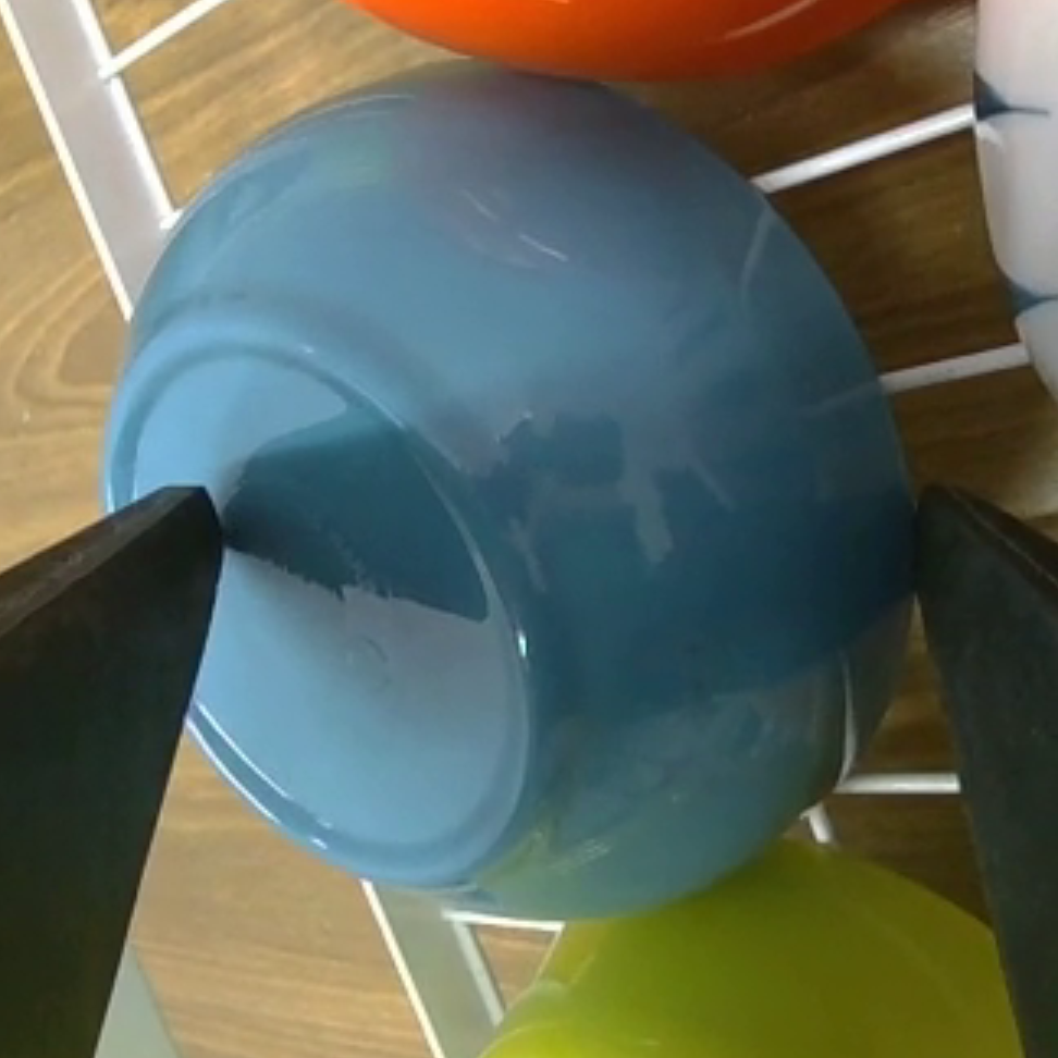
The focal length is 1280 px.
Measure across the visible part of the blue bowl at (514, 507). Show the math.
Physical size ≈ 10.2 cm
Edge pixels: (362, 93), (666, 900)
Size in the image = √((666 - 362)² + (900 - 93)²) = 862 px
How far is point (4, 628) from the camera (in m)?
0.10
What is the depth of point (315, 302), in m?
0.14
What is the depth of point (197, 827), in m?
0.36
